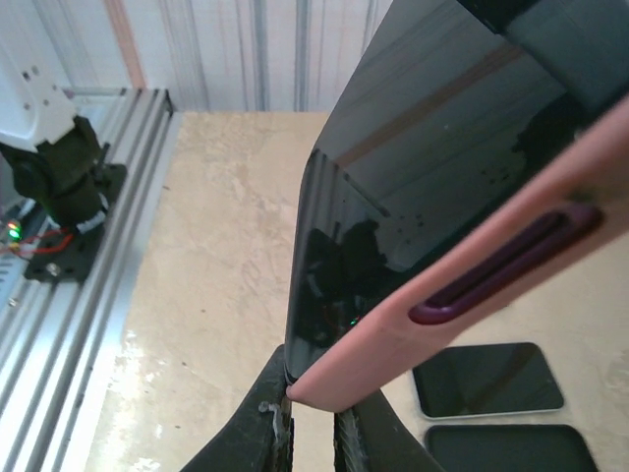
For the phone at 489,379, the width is 0.07 metres.
